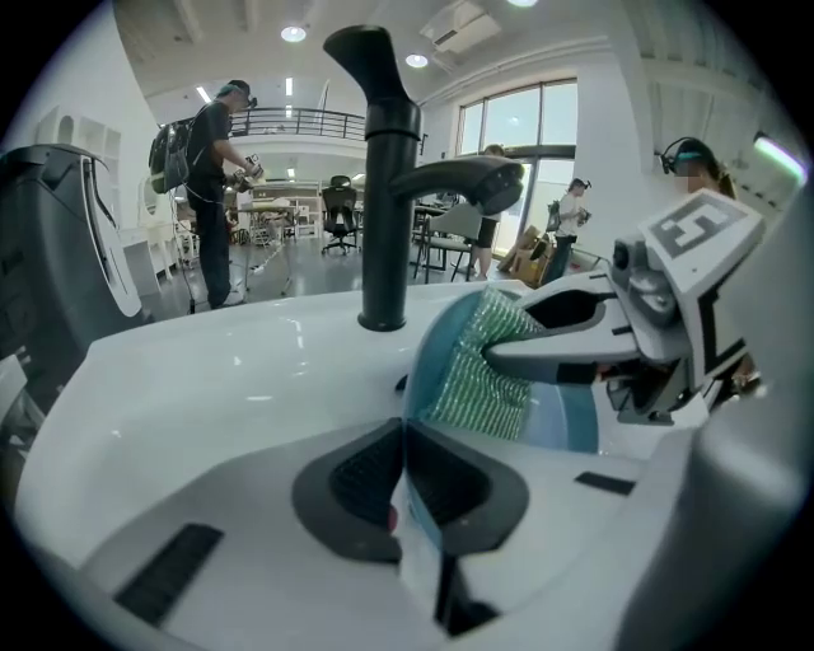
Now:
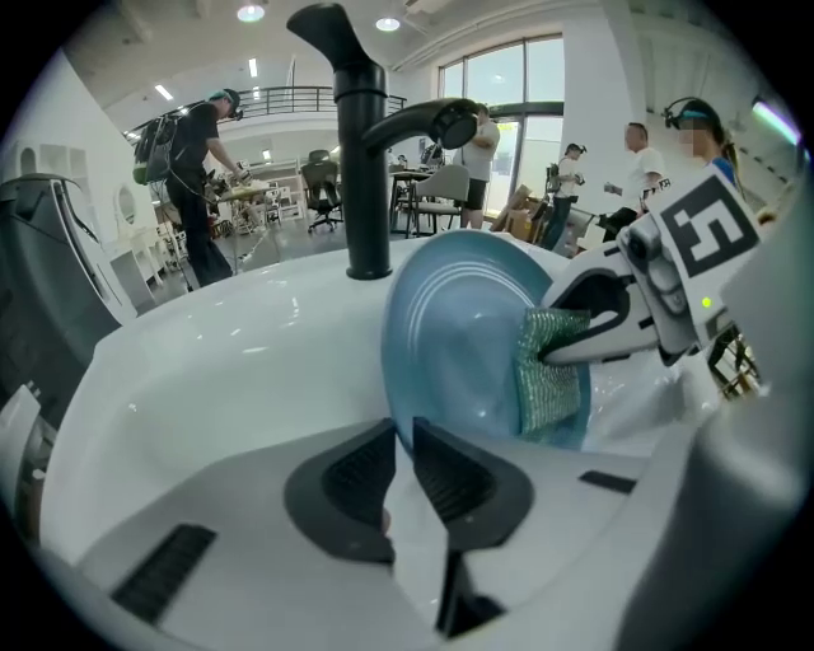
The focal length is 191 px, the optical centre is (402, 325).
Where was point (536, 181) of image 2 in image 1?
[543, 221]
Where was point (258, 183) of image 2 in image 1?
[279, 200]
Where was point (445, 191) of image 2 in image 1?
[458, 229]
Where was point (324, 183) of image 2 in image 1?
[343, 208]
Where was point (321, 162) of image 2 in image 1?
[341, 187]
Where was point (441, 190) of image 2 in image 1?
[454, 227]
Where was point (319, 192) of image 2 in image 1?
[337, 216]
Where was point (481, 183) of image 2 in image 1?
[492, 223]
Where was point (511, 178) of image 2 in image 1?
[521, 219]
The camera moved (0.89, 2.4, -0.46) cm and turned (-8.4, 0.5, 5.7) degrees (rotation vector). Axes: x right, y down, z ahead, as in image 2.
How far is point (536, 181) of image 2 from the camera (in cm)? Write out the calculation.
Same point in image 1: (543, 221)
Lens distortion: too large to triangulate
Estimated depth ≈ 259.9 cm
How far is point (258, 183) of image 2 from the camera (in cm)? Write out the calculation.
Same point in image 1: (279, 200)
Lens distortion: too large to triangulate
Estimated depth ≈ 94.2 cm
